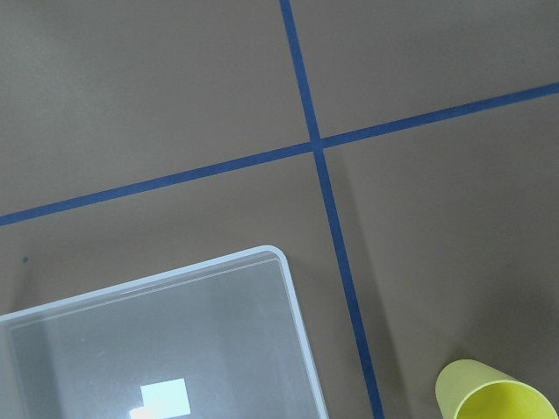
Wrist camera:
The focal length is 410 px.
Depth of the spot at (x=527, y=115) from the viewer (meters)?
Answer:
Somewhere near 0.378 meters.
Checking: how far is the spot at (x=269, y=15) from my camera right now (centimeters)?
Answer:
Its depth is about 40.7 centimeters.
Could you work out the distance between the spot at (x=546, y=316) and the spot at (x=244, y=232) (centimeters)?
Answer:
28.9 centimeters or so.
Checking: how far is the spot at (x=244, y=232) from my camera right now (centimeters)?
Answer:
Looks like 39.9 centimeters.
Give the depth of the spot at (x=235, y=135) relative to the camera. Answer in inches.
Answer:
Maybe 15.9 inches.
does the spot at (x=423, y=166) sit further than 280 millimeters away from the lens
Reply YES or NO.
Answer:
YES
